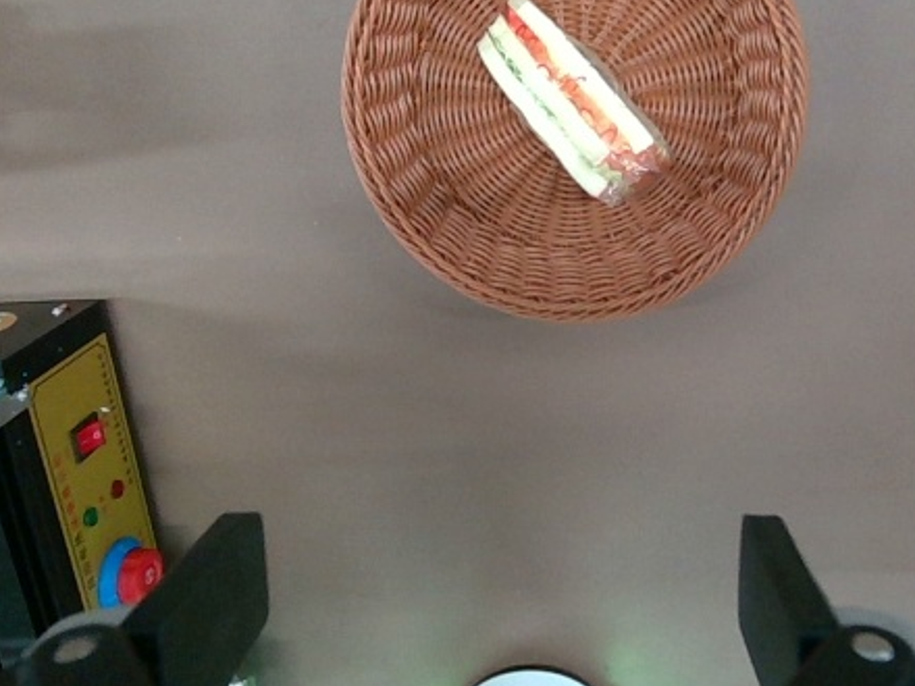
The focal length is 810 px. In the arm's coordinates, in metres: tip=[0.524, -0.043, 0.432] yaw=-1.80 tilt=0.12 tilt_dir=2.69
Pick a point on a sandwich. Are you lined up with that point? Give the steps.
Sandwich: at (570, 96)
Where the gripper would land: (563, 178)
Error right in the picture ≈ 0.007 m
Error up in the picture ≈ 0.061 m
Picture right, in the arm's axes = (cos(yaw), sin(yaw)) = (cos(-1.80), sin(-1.80)) = (-0.227, -0.974)
Picture up, in the arm's axes = (-sin(yaw), cos(yaw)) = (0.974, -0.227)
Move = error right × picture right + error up × picture up = 0.007 × (-0.227, -0.974) + 0.061 × (0.974, -0.227) = (0.058, -0.021) m
New position = tip + move = (0.524, -0.043) + (0.058, -0.021) = (0.582, -0.064) m
Distance to move = √(0.058² + (-0.021)²) = 0.062 m
Lined up (within 0.02 m)? 0.062 ≥ 0.02, so no
